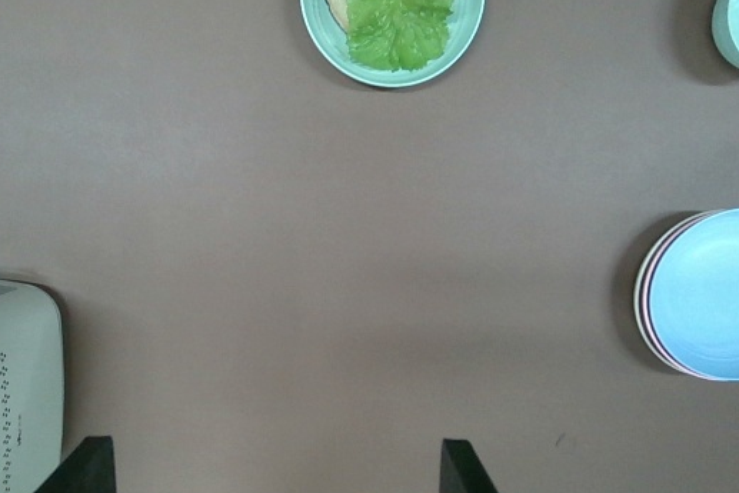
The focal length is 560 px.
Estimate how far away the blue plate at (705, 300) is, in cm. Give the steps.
Physical span ≈ 18.7 cm
Edge pixels: (706, 217), (706, 376)
Span in the image = 376 - 217 = 159 px
Depth = focal length × physical span / span in the image = 560 × 18.7 / 159 = 65.9 cm
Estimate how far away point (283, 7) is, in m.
0.608
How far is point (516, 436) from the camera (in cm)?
68.1
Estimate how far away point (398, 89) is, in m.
0.623
